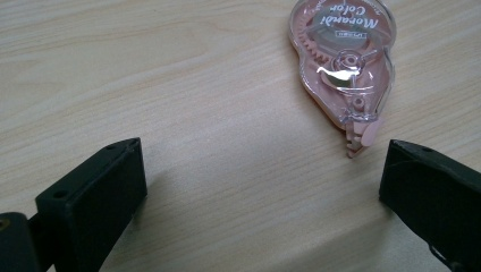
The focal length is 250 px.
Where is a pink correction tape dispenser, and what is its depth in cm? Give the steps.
Location: (343, 31)
Edges: (302, 78), (393, 78)
Size in pixels = 393 - 302 = 91 px
Physical size ≈ 4.2 cm
Depth = focal length * physical size / size in pixels = 250 * 4.2 / 91 = 11.5 cm
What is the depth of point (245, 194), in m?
0.099
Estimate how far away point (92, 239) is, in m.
0.062
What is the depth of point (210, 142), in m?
0.109
